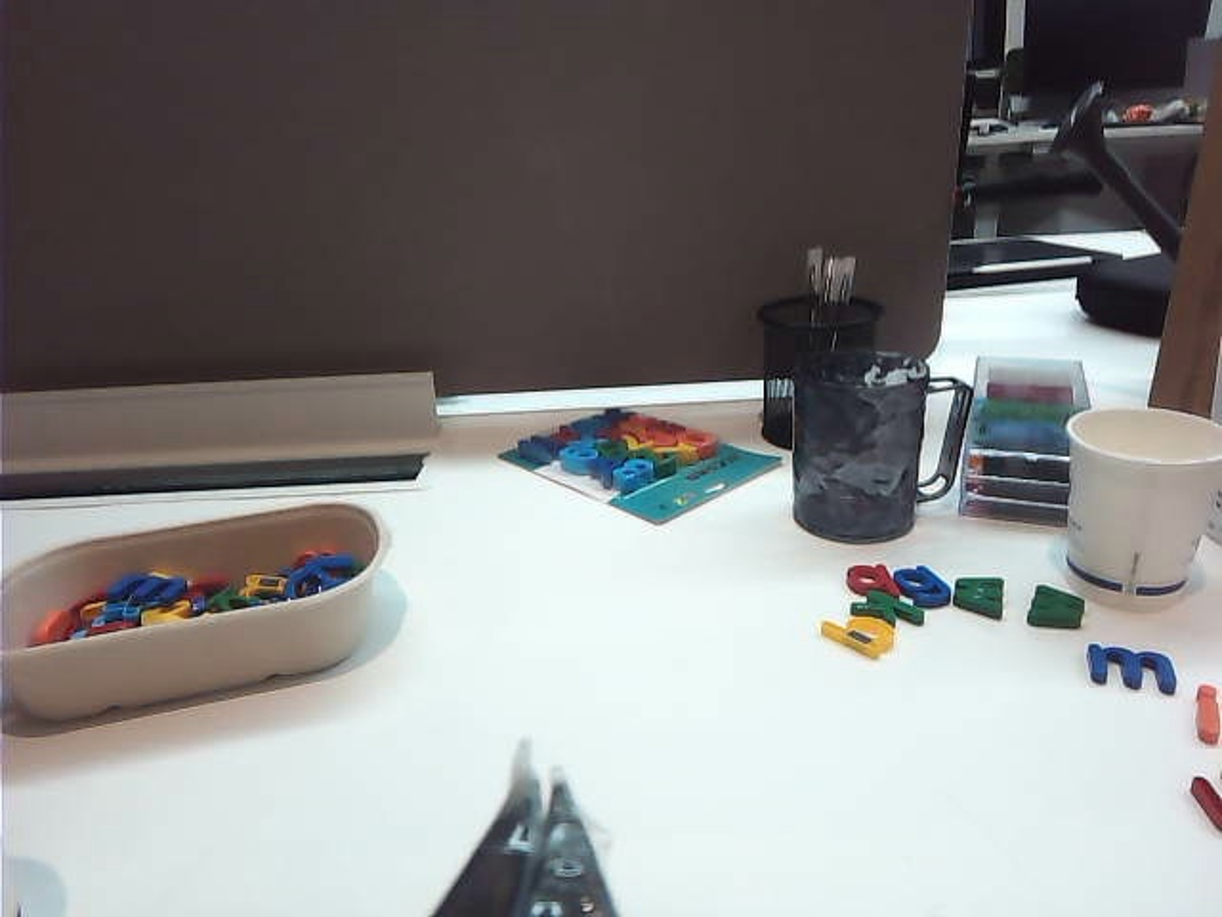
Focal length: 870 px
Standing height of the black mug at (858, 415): 9.4 cm
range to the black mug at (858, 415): 47.5 cm
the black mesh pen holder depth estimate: 61.2 cm
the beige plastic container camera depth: 37.4 cm
